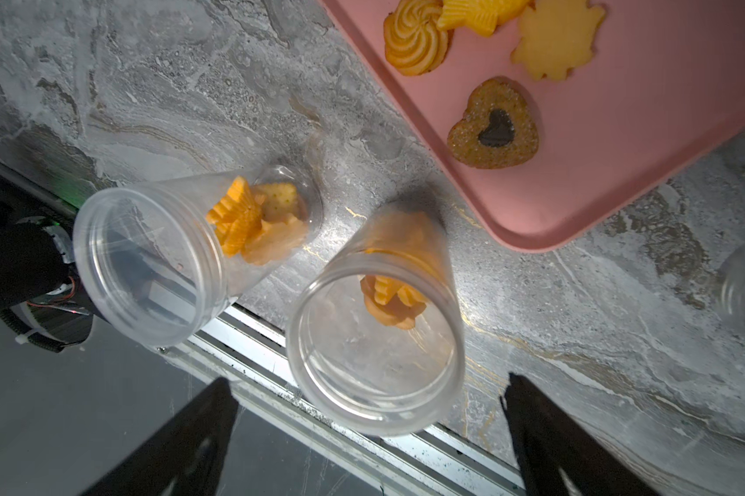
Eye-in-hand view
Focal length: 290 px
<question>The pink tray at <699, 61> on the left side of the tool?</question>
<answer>No.</answer>
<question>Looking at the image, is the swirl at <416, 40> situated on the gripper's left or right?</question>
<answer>right</answer>
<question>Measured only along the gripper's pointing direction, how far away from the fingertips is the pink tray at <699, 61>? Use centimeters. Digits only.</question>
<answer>12.0</answer>
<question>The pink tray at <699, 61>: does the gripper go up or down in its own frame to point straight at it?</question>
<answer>up</answer>
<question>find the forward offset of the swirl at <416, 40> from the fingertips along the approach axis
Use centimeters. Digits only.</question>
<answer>14.0</answer>
